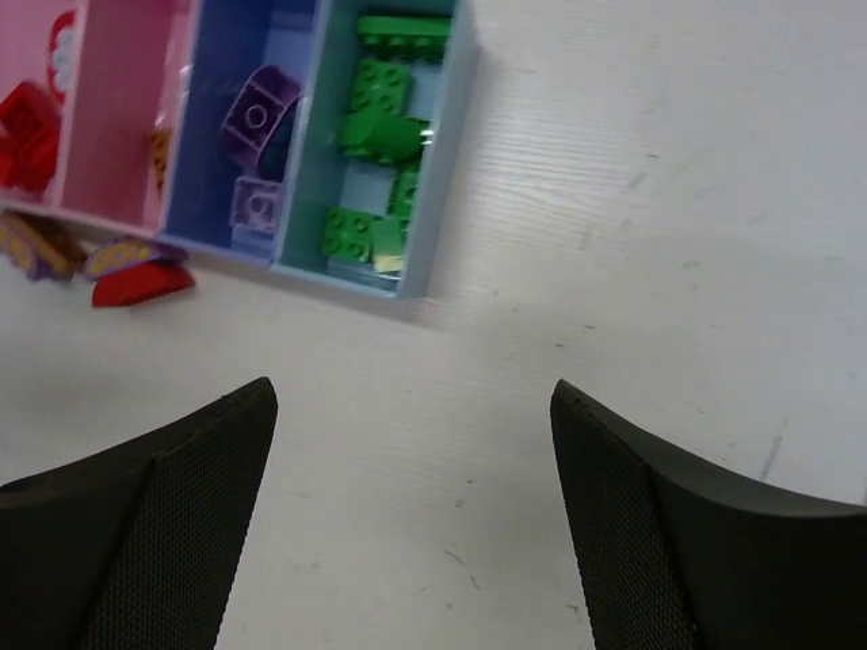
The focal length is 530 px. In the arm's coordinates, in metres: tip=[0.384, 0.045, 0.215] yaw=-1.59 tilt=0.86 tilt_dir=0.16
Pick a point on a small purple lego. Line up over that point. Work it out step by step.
Small purple lego: at (268, 95)
Going straight down, the gripper lands at: (486, 345)
Offset right in the picture: about -0.130 m
Offset up in the picture: about 0.152 m
Picture right, in the arm's axes = (cos(yaw), sin(yaw)) = (cos(-1.59), sin(-1.59)) = (-0.019, -1.000)
Picture up, in the arm's axes = (-sin(yaw), cos(yaw)) = (1.000, -0.019)
Move = offset right * picture right + offset up * picture up = -0.130 * (-0.019, -1.000) + 0.152 * (1.000, -0.019) = (0.154, 0.127) m
New position = tip + move = (0.384, 0.045) + (0.154, 0.127) = (0.538, 0.172) m
Distance to move = sqrt(0.154^2 + 0.127^2) = 0.200 m
Lined up before moving (within 0.02 m)? 0.200 >= 0.02, so no
